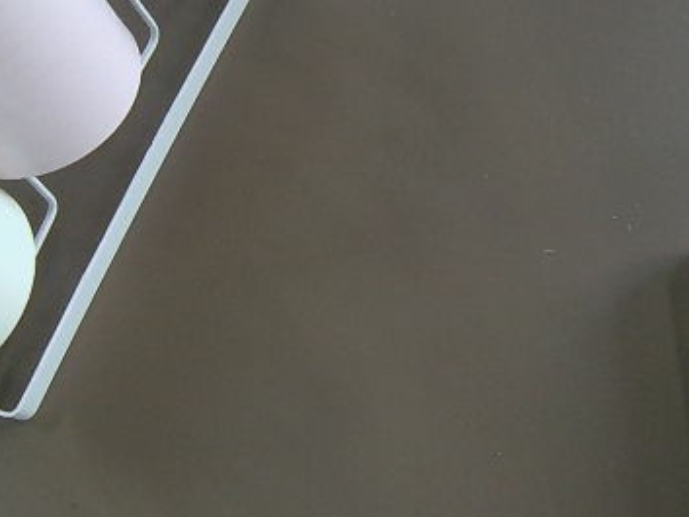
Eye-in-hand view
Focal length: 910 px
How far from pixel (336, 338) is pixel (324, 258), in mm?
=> 34 millimeters
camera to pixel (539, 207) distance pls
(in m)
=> 0.377 meters
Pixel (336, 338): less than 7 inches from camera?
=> No
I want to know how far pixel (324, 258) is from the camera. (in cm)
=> 38.1 centimeters
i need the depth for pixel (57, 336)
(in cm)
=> 37.5 centimeters
